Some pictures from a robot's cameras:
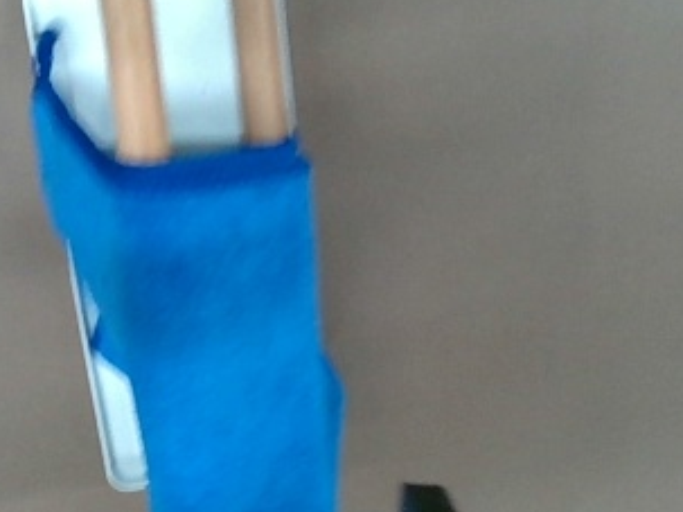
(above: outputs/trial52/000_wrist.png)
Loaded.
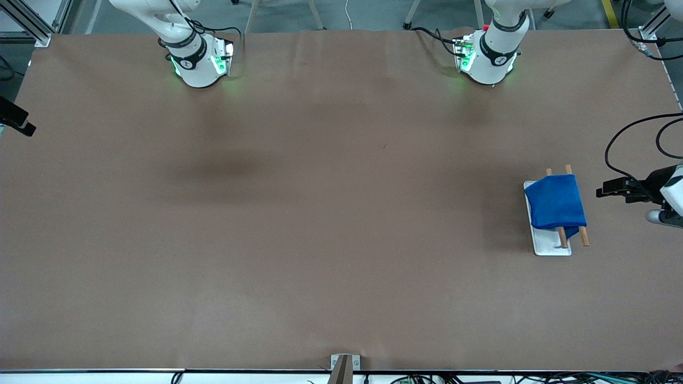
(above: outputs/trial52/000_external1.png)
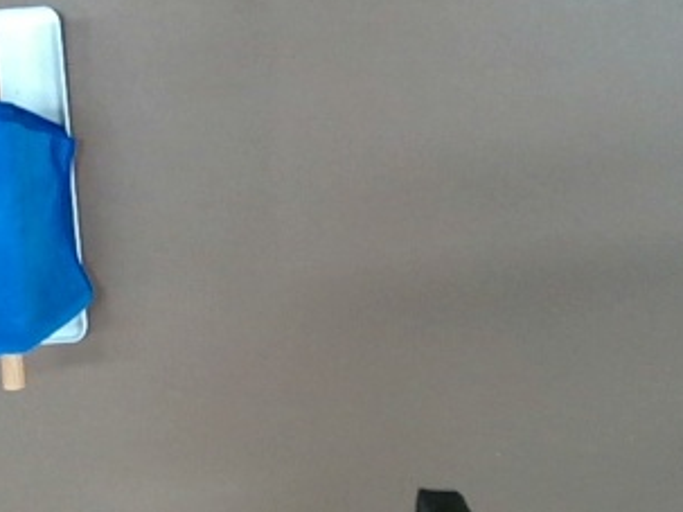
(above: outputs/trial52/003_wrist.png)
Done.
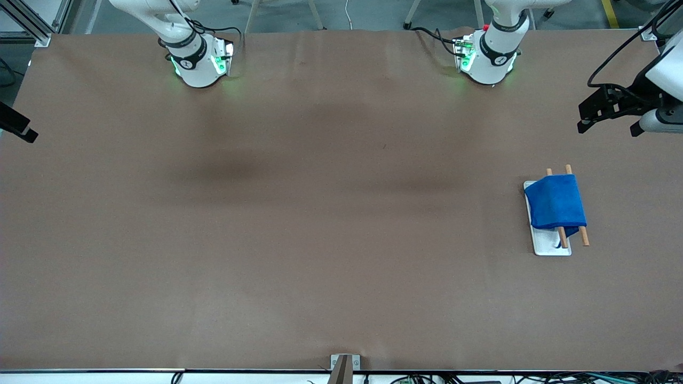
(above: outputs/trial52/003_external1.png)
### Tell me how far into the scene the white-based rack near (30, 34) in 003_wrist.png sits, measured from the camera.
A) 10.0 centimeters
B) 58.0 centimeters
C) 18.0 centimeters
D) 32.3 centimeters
B

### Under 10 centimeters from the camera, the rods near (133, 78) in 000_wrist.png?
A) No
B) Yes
A

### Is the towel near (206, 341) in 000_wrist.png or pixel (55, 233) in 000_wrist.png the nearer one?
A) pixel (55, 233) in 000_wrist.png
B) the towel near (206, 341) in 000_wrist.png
B

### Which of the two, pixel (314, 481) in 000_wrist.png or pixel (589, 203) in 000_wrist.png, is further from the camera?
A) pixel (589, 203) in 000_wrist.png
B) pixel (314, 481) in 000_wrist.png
A

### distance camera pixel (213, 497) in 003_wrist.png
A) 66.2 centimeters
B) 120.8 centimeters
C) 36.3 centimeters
A

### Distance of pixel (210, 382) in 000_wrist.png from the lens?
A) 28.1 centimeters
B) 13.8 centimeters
A

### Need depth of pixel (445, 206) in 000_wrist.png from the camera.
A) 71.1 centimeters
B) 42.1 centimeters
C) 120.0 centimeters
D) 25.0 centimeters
B

